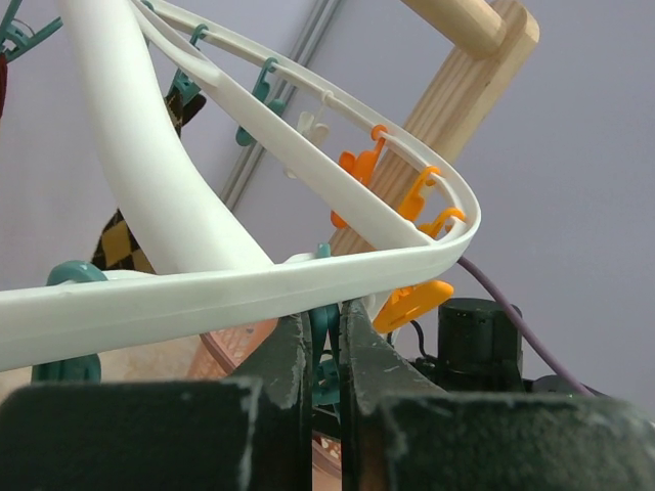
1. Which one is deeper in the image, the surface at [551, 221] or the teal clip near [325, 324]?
surface at [551, 221]
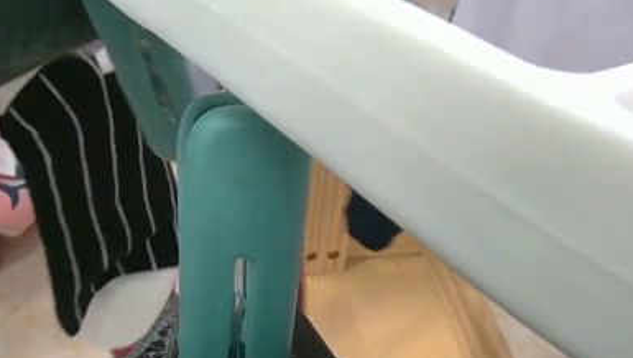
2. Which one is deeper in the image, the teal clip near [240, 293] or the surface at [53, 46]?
surface at [53, 46]
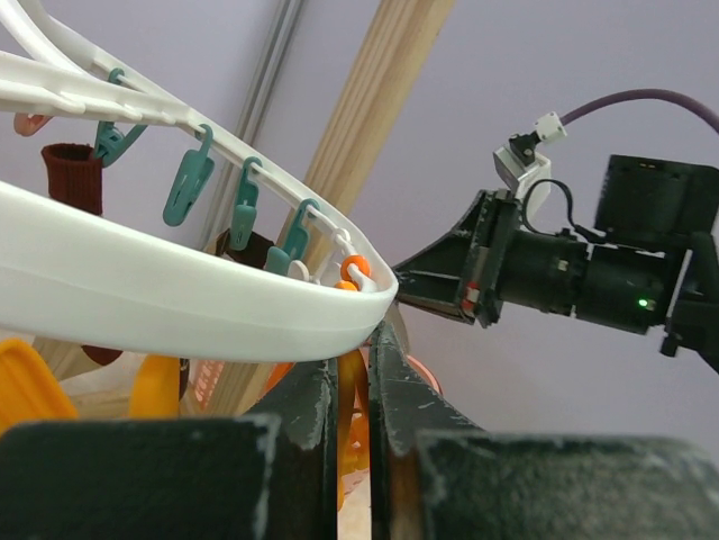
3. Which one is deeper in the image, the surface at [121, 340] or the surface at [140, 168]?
surface at [140, 168]
